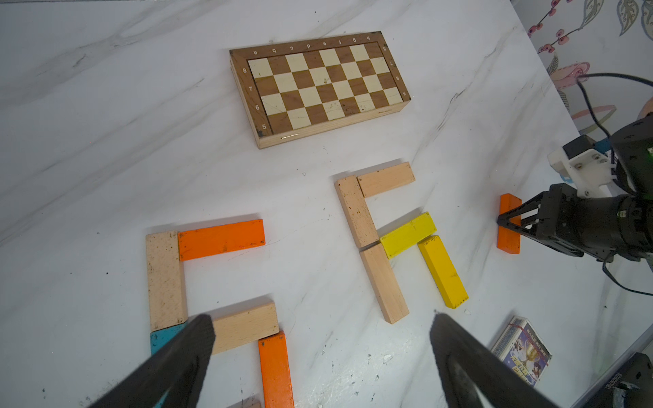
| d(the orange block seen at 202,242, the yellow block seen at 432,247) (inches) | 11.6 |
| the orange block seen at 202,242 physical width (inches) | 1.1 |
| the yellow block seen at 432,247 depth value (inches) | 12.7 |
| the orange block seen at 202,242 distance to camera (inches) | 9.9 |
